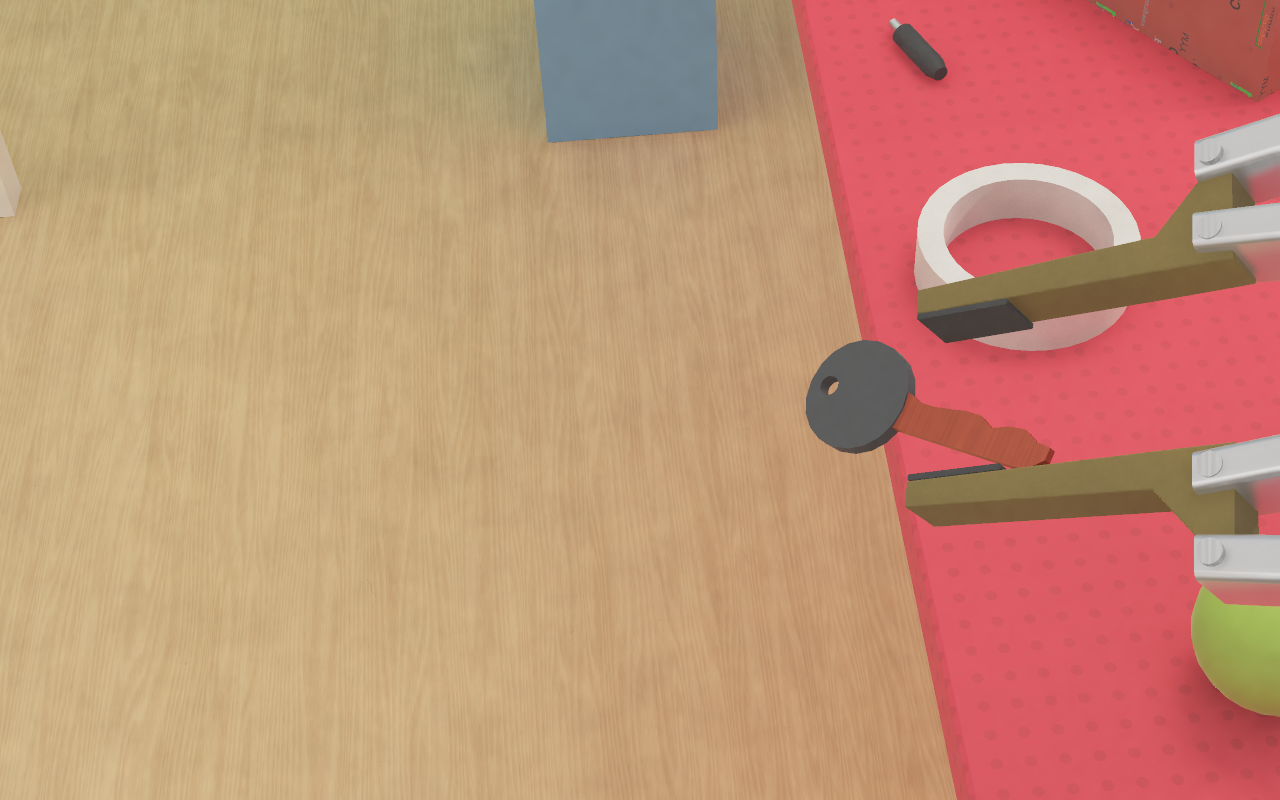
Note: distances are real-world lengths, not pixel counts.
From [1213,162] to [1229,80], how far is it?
0.678m

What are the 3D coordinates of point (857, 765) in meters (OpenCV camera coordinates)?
(0.195, 0.328, 1.748)

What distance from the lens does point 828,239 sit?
2219mm

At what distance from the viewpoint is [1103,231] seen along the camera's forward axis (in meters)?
0.892

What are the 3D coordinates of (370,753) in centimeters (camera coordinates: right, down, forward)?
(-24.6, 32.2, 177.8)

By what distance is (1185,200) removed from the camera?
1.129 ft

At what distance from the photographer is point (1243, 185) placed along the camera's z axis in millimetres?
345

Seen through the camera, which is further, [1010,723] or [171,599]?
[171,599]

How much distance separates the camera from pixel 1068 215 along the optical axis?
0.910 m

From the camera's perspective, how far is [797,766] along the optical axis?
1.750 metres

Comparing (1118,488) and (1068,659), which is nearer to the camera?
(1118,488)

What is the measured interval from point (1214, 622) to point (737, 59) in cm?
181.8

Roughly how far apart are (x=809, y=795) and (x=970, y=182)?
3.084 ft

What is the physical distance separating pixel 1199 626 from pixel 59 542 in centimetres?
147.8

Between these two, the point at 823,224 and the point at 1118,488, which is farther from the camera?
the point at 823,224

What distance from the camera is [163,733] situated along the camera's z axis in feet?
5.915

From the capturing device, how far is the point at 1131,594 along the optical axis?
77.1 centimetres
